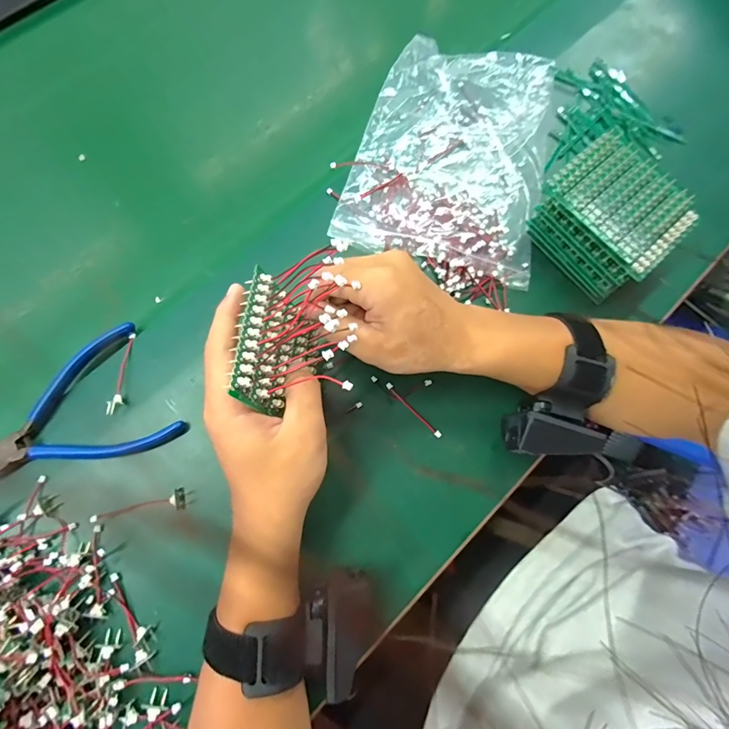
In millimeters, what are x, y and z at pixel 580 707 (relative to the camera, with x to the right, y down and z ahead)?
(166, 264, 305)

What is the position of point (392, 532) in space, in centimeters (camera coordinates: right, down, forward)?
(2.1, 12.4, 29.3)

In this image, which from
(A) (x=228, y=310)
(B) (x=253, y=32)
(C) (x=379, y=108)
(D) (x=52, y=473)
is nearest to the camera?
(A) (x=228, y=310)

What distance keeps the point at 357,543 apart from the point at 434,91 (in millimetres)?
417

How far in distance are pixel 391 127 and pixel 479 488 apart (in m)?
0.330

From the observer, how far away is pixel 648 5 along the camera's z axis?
0.428m

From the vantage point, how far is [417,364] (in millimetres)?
258

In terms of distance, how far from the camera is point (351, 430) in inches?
12.33

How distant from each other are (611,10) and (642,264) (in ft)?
1.092

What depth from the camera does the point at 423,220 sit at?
33.7 centimetres

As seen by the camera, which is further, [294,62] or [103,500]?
[294,62]

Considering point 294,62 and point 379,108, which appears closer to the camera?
point 379,108

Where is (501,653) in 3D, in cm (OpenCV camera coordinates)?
(13.9, 29.2, 40.1)

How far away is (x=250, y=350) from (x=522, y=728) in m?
0.356

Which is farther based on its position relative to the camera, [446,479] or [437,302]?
[446,479]

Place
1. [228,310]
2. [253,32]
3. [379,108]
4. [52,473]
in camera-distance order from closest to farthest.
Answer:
[228,310] < [52,473] < [379,108] < [253,32]

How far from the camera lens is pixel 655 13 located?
0.427 metres

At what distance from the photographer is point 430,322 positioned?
0.799 feet

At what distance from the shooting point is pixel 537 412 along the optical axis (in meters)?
0.276

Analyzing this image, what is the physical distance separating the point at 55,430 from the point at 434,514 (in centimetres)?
29.5

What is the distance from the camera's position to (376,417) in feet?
1.035

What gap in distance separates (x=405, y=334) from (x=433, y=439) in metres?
0.106

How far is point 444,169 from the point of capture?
36.7 cm
